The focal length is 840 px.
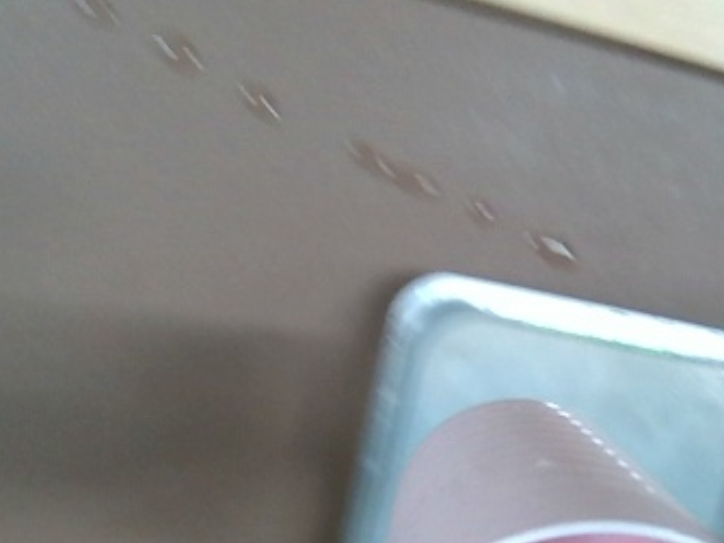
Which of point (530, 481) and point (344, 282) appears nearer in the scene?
point (530, 481)

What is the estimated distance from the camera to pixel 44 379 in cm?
30.8

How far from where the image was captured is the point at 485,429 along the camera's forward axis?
0.193m

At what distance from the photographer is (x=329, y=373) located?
12.50 inches

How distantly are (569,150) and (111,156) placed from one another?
164 millimetres

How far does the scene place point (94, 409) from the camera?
311 mm

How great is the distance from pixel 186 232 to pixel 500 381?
123 mm

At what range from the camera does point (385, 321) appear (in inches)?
12.49

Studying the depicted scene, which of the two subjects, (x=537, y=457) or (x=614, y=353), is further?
(x=614, y=353)

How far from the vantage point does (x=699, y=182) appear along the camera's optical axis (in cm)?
32.1

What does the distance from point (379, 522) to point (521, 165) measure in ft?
0.466

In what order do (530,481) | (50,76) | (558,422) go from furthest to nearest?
(50,76) > (558,422) > (530,481)

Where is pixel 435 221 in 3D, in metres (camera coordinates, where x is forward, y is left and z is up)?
(0.313, -0.028, 0.018)

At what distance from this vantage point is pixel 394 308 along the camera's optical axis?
1.039ft

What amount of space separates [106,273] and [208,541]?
4.31 inches

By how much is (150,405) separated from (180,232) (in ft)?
0.213

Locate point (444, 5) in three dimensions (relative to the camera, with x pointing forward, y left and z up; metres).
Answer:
(0.302, -0.029, 0.092)

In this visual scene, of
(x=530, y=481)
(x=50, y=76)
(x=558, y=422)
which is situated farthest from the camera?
(x=50, y=76)

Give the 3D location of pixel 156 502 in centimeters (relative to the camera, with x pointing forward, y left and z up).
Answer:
(31.8, 7.8, -8.8)

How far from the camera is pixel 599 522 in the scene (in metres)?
0.125

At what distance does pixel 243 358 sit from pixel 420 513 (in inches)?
6.42

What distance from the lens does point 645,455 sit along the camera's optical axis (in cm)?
31.5
